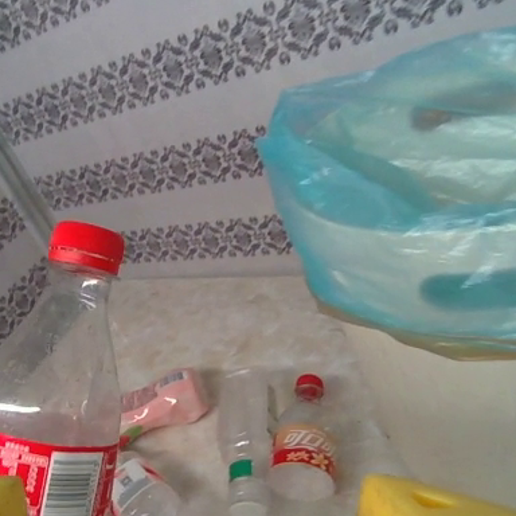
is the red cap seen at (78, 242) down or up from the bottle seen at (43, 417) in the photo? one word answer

up

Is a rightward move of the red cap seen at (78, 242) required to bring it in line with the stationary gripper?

yes

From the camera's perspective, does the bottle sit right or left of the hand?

left

